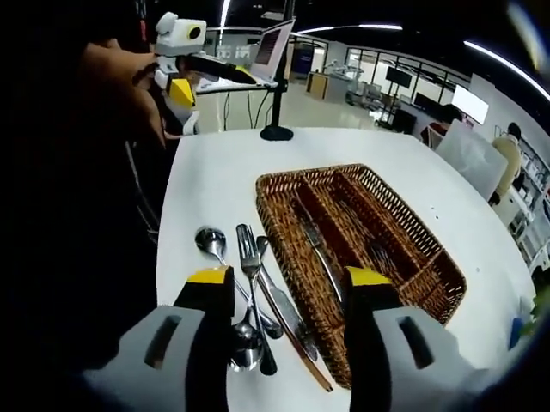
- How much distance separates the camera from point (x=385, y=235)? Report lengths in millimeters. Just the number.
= 256
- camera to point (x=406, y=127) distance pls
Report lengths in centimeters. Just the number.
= 329.8
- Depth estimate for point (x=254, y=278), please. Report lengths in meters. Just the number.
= 0.213
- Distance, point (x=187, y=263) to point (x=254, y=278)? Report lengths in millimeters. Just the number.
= 99
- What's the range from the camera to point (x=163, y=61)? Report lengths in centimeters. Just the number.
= 17.0
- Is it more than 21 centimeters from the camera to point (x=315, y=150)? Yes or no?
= Yes.
